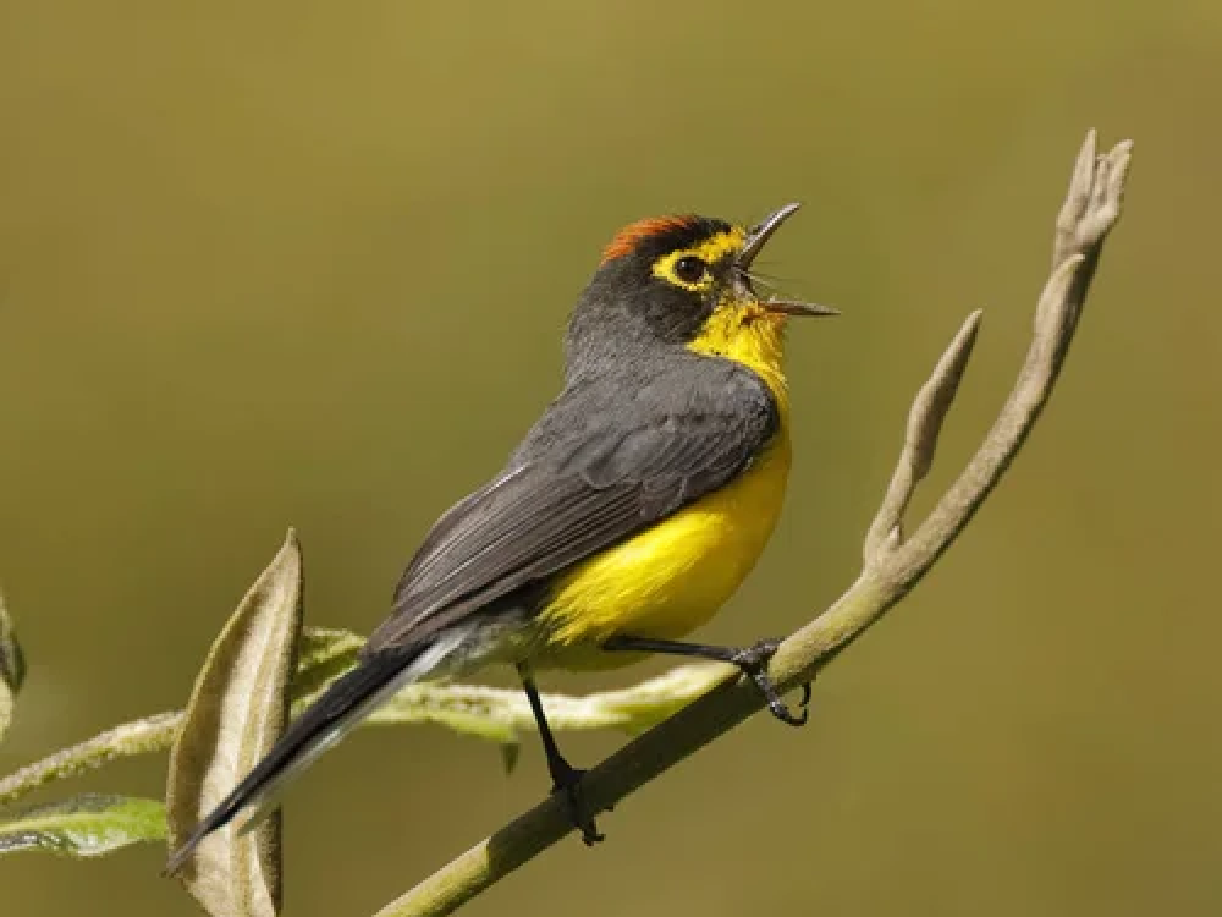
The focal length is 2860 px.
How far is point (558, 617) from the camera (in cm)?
38.8
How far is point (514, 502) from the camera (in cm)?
39.6
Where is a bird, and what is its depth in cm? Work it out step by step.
Pixel: (595, 502)
Endpoints: (174, 874), (795, 204)
Size in the image = √((795 - 174)² + (874 - 204)²) = 914 px
Actual size ≈ 12.8 cm
Depth = focal length · actual size / size in the image = 2860 · 12.8 / 914 = 40.1 cm
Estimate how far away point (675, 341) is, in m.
0.470
